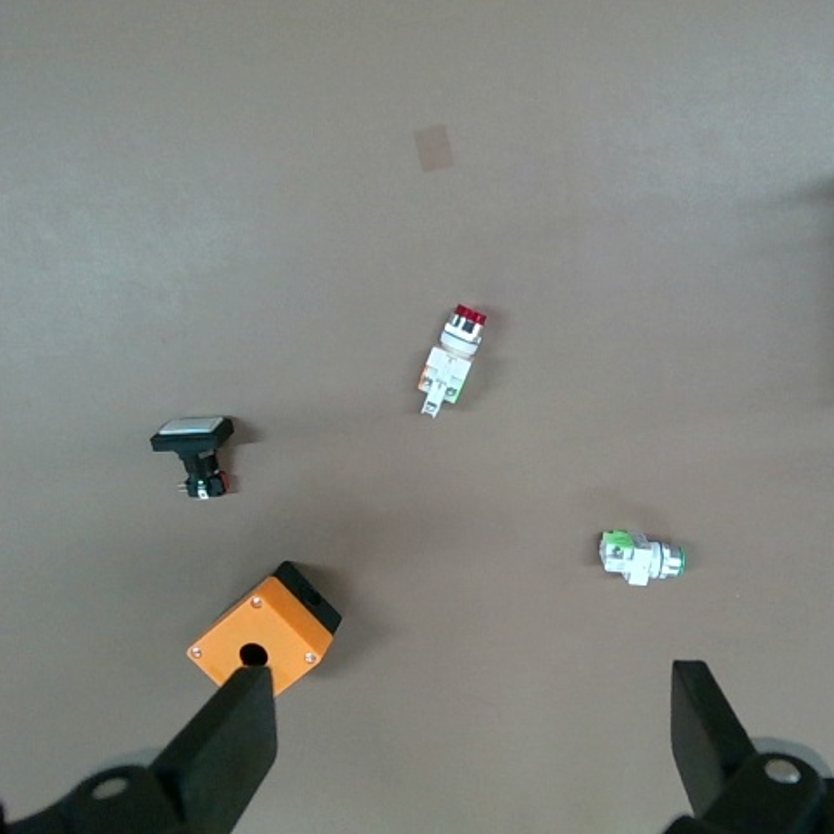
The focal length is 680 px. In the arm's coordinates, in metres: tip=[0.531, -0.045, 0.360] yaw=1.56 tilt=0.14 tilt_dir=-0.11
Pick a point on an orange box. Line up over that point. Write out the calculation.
Orange box: at (284, 624)
Spot straight below the gripper: (512, 398)
Gap right in the picture ≈ -0.171 m
Gap up in the picture ≈ -0.157 m
Picture right, in the arm's axes = (cos(yaw), sin(yaw)) = (cos(1.56), sin(1.56)) = (0.011, 1.000)
Picture up, in the arm's axes = (-sin(yaw), cos(yaw)) = (-1.000, 0.011)
Move = gap right × picture right + gap up × picture up = -0.171 × (0.011, 1.000) + (-0.157) × (-1.000, 0.011) = (0.155, -0.173) m
Target = tip + move = (0.531, -0.045) + (0.155, -0.173) = (0.686, -0.218) m
Length of the move = √(0.155² + (-0.173)²) = 0.232 m
Already lined up (within 0.02 m)? 0.232 ≥ 0.02, so no
